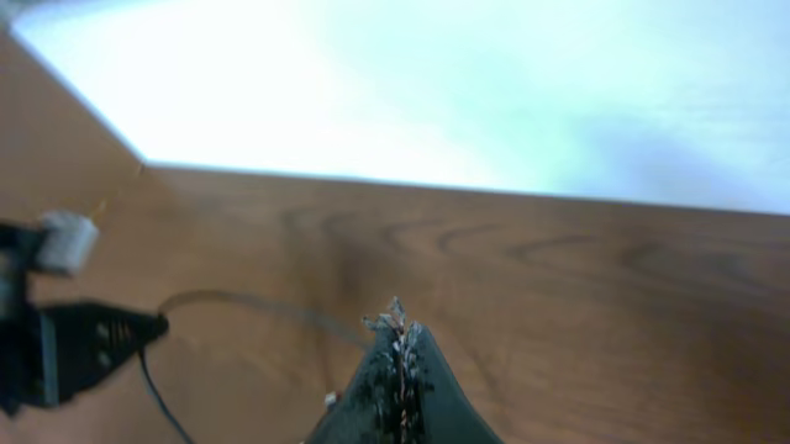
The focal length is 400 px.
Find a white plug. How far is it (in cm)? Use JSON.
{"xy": [67, 247], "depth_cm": 28.4}
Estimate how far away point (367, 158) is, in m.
0.666
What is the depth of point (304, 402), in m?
0.497
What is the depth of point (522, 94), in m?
0.466
